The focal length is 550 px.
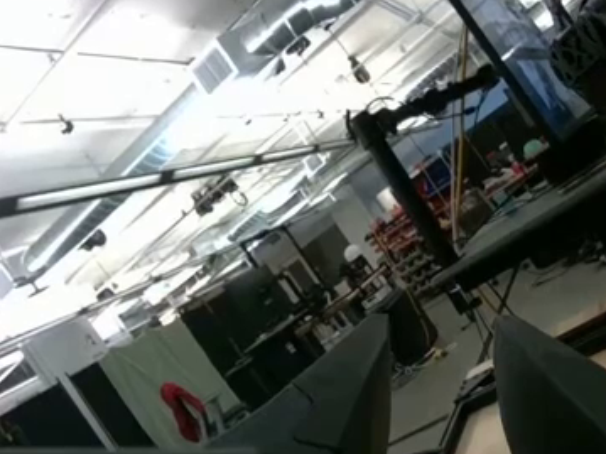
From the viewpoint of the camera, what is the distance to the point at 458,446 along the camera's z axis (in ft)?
2.355

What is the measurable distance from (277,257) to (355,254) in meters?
0.723

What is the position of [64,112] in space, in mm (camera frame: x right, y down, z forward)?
(-1616, -791, 4103)

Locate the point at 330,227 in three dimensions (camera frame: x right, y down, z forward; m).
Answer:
(0.279, 0.002, 5.306)

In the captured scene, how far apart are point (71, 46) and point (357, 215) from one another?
2745 mm

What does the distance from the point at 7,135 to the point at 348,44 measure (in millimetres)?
2796

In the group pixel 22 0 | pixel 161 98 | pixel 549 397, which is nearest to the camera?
pixel 549 397

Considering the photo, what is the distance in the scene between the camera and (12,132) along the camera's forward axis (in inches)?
156.33

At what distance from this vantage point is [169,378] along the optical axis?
15.352 ft

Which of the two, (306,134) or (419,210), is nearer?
(419,210)

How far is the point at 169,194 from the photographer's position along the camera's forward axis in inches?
207.57

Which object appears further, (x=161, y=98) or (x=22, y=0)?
(x=161, y=98)

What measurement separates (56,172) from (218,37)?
5.424 feet

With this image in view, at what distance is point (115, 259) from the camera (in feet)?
17.591

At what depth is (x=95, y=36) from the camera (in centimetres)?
363.5

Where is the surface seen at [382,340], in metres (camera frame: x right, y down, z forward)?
(0.013, 0.019, 0.090)

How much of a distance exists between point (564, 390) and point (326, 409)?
31 mm

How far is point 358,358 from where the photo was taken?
8.3cm

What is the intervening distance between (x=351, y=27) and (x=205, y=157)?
176.5cm

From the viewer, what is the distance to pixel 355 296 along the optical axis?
4.883 metres

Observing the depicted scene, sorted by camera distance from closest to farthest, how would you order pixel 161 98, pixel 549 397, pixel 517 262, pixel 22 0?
1. pixel 549 397
2. pixel 517 262
3. pixel 22 0
4. pixel 161 98

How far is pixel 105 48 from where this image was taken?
3780mm
